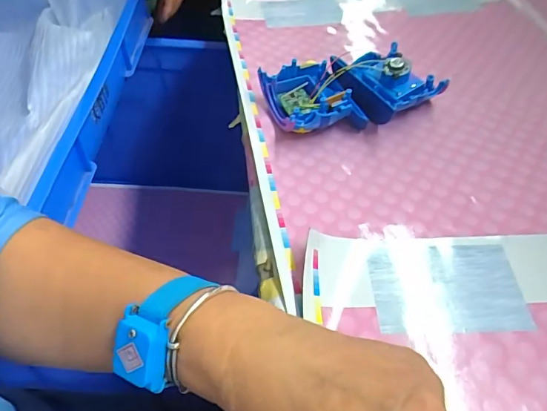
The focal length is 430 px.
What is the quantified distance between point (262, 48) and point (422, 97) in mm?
202

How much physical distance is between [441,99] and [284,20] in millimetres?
234

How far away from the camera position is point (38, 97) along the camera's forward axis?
55.9cm

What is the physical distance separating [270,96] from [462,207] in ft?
0.689

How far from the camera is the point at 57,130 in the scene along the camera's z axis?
436mm

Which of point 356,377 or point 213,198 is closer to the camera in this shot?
point 356,377

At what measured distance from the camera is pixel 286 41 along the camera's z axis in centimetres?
51.6

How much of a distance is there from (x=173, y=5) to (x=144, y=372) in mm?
612

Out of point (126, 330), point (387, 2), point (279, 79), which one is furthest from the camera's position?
point (387, 2)

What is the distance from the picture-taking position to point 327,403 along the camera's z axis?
0.180 m

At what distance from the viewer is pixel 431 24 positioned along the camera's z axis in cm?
53.9

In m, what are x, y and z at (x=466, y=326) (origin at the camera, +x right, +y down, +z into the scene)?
(0.133, 0.084, 0.295)

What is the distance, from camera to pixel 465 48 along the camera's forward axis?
504mm

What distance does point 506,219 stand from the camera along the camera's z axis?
35.4 cm

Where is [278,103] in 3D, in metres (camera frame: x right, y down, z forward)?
(0.005, -0.103, 0.431)

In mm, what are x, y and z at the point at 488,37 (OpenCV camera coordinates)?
(259, -202, 516)

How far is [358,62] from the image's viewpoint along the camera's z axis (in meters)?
0.428

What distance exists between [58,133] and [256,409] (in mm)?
367

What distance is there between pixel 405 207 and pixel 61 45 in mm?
529

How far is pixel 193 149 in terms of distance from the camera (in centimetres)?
88.4

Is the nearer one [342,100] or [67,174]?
[342,100]

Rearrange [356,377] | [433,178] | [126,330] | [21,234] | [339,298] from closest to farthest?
[356,377] < [126,330] < [21,234] < [339,298] < [433,178]

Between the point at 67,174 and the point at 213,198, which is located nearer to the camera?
the point at 67,174
